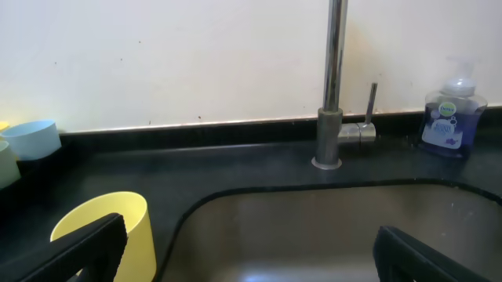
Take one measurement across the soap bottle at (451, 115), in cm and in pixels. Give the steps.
Real size: about 17.7 cm
Opposite edges: (438, 154), (470, 60)
Size in pixels = sqrt((470 - 438)^2 + (154 - 60)^2) = 99 px
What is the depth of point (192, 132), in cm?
50.2
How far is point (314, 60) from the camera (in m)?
0.459
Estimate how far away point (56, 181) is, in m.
0.450
